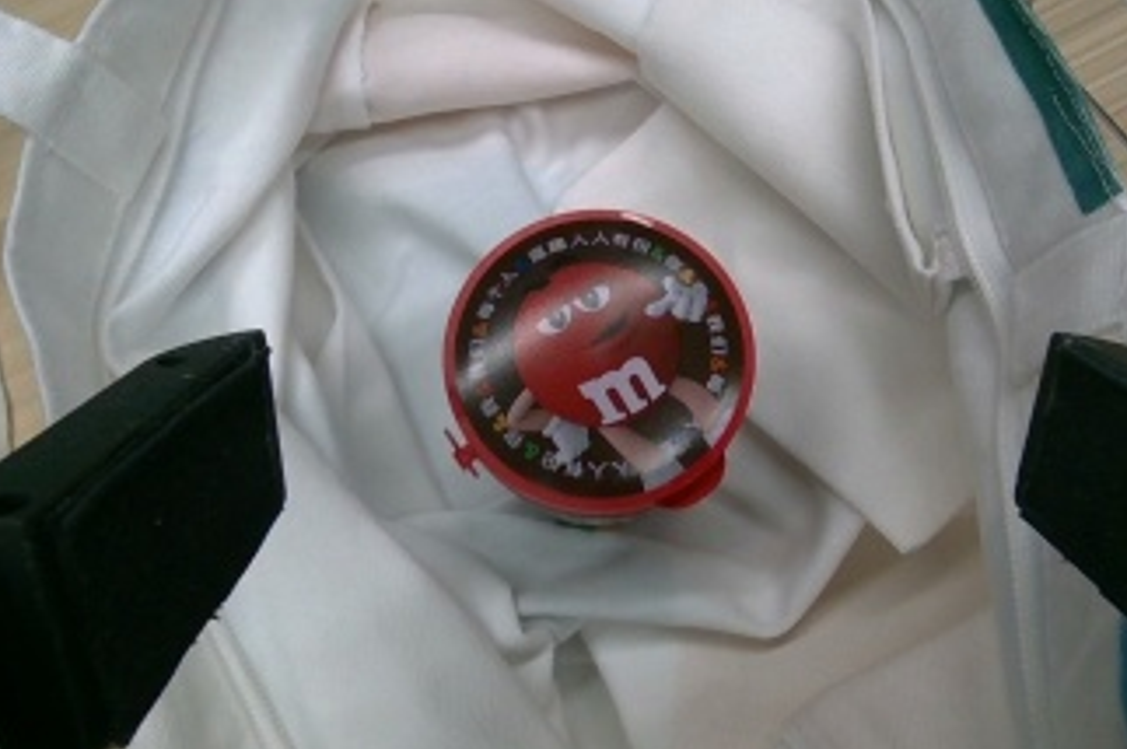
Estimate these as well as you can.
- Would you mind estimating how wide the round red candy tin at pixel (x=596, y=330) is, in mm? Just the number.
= 62
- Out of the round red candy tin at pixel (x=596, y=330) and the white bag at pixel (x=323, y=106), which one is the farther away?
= white bag
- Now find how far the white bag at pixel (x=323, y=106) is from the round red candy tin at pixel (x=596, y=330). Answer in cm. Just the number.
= 14
